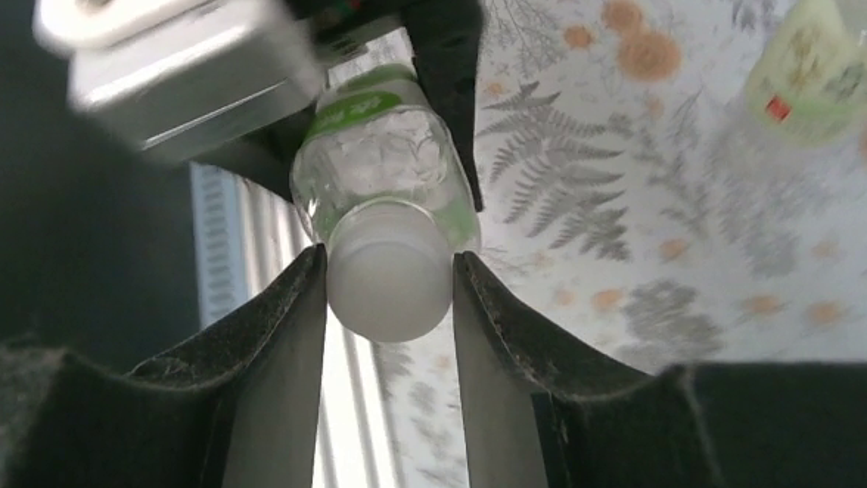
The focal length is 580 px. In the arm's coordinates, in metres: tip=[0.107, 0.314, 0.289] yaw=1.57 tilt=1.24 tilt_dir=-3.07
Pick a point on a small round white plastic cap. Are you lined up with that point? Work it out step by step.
Small round white plastic cap: pixel (390, 291)
Where the gripper would land if lowered vertically: (391, 260)
Error right in the picture: about 0.002 m
Error up in the picture: about -0.010 m
Picture right, in the arm's axes = (cos(yaw), sin(yaw)) = (cos(1.57), sin(1.57)) = (0.001, 1.000)
Picture up, in the arm's axes = (-sin(yaw), cos(yaw)) = (-1.000, 0.001)
Move = error right * picture right + error up * picture up = 0.002 * (0.001, 1.000) + (-0.010) * (-1.000, 0.001) = (0.010, 0.002) m
Goal = tip + move = (0.107, 0.314) + (0.010, 0.002) = (0.117, 0.316) m
Distance to move = sqrt(0.010^2 + 0.002^2) = 0.010 m
Lined up (within 0.02 m)? 0.010 < 0.02, so yes
